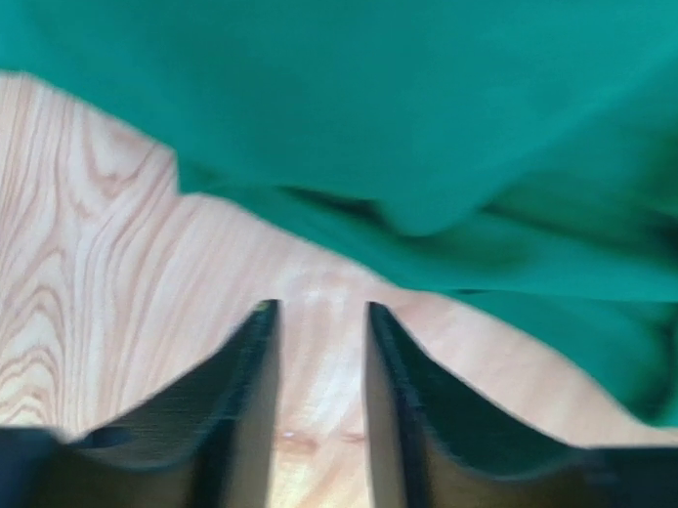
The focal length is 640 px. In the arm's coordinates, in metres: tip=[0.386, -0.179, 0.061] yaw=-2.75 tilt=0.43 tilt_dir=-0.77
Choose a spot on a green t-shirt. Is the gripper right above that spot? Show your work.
Green t-shirt: at (572, 96)
Spot straight below the gripper: (349, 248)
Gap right in the picture ≈ 0.054 m
Gap up in the picture ≈ 0.047 m
Picture right, in the arm's axes = (cos(yaw), sin(yaw)) = (cos(-2.75), sin(-2.75)) = (-0.924, -0.382)
Picture up, in the arm's axes = (-sin(yaw), cos(yaw)) = (0.382, -0.924)
Move = gap right * picture right + gap up * picture up = 0.054 * (-0.924, -0.382) + 0.047 * (0.382, -0.924) = (-0.032, -0.064) m
Target = tip + move = (0.386, -0.179) + (-0.032, -0.064) = (0.354, -0.243) m
Distance to move = sqrt((-0.032)^2 + (-0.064)^2) = 0.072 m
Lined up (within 0.02 m)? 0.072 >= 0.02, so no
